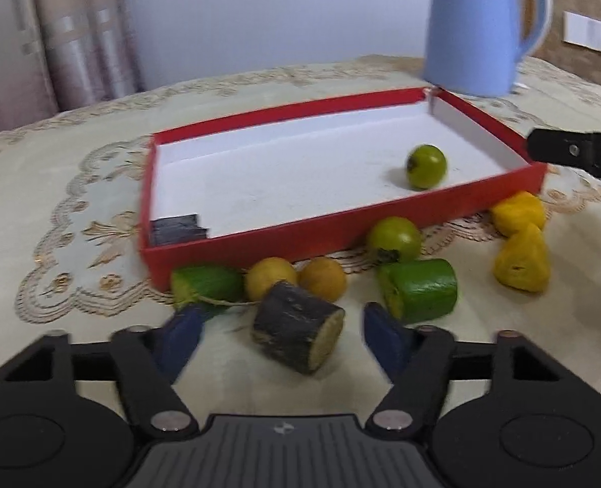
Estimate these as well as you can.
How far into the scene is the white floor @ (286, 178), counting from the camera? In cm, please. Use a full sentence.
The white floor @ (286, 178) lies at roughly 31.5 cm from the camera.
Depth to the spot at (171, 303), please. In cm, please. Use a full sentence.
The camera sees the spot at (171, 303) at a depth of 21.6 cm.
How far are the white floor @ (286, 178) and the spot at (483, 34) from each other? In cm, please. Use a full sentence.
Between the white floor @ (286, 178) and the spot at (483, 34), the distance is 39.0 cm.
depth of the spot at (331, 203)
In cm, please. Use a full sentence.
The distance from the camera to the spot at (331, 203) is 28.4 cm.
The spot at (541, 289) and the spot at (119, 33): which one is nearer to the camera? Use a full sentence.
Depth-wise, of the spot at (541, 289) and the spot at (119, 33), the nearer is the spot at (541, 289).
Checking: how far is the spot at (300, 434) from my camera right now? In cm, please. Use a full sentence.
Measured from the camera, the spot at (300, 434) is 6.1 cm away.
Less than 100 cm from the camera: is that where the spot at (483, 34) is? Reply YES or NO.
YES
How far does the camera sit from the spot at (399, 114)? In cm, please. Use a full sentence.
The spot at (399, 114) is at a depth of 40.1 cm.
